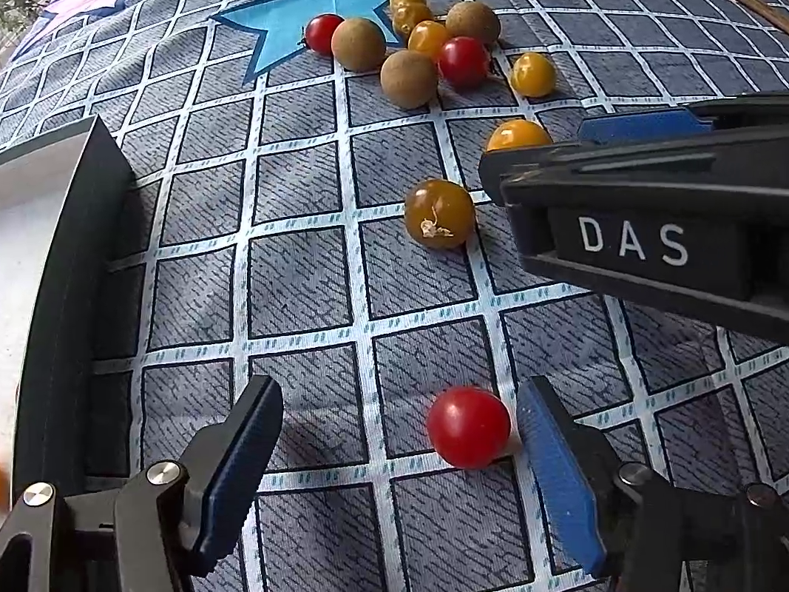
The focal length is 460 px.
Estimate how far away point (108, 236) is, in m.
0.159
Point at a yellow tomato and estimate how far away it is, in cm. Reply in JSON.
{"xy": [534, 74], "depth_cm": 17.4}
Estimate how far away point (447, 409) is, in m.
0.109
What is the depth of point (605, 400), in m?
0.118
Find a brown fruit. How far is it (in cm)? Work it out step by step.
Pixel: (407, 74)
Edges: (380, 79), (438, 79)
Size in pixels = 438 - 380 = 58 px
True size ~ 2.3 cm
Distance = focal length * true size / size in pixels = 460 * 2.3 / 58 = 18.2 cm
